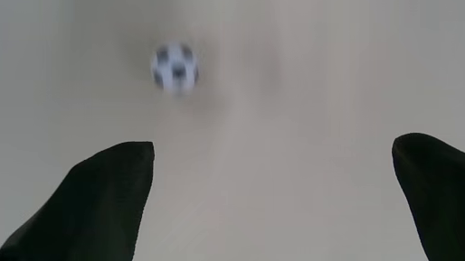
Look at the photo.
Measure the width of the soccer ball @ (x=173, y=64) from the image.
2.2 centimetres
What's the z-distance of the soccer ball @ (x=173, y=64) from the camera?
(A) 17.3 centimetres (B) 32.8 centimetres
(A) 17.3 centimetres
